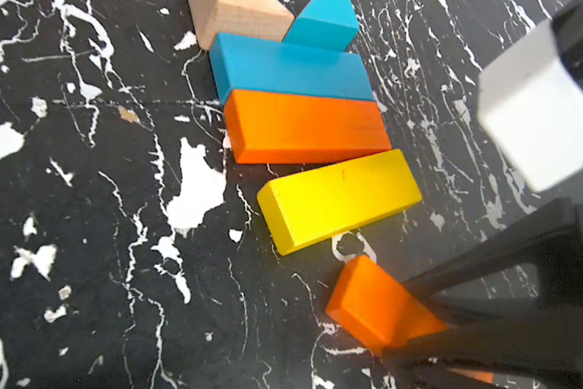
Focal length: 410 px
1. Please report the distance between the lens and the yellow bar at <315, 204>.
I'd estimate 18.5 centimetres.
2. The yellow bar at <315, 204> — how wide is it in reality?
It's about 3.1 centimetres across.
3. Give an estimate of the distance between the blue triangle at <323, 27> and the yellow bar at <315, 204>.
Straight line: 9.1 centimetres.
